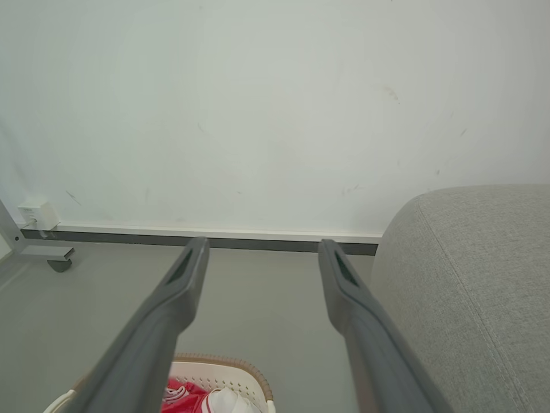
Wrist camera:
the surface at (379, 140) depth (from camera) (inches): 25.3
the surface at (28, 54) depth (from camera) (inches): 25.6
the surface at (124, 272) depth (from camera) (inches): 31.4
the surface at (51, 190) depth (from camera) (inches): 33.6
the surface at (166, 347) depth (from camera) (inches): 2.8
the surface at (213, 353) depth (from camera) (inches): 22.3
